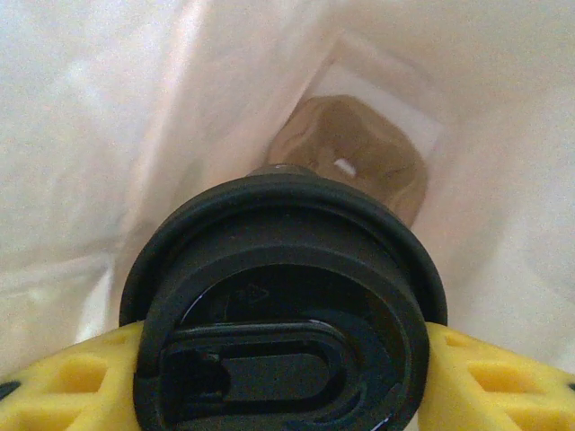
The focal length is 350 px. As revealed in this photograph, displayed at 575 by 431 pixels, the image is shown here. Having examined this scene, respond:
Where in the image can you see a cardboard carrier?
(350,153)

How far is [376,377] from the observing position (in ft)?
0.280

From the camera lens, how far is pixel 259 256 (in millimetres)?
73

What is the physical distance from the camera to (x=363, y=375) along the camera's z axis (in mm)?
85

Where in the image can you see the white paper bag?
(90,136)

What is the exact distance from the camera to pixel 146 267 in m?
0.090

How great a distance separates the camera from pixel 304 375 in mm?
84

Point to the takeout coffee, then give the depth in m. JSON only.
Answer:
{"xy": [278, 313], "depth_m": 0.082}

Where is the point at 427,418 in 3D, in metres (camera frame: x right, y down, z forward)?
(0.033, 0.050, 0.085)

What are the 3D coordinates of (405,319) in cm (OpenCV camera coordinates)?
(2.6, 2.4, 7.8)

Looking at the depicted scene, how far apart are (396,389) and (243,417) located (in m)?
0.038

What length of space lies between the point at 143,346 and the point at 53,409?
0.067 ft

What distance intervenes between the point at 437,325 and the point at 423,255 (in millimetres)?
18

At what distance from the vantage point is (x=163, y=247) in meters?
0.088

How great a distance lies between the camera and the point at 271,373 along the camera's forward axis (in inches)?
3.27

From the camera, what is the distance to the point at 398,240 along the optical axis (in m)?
0.089
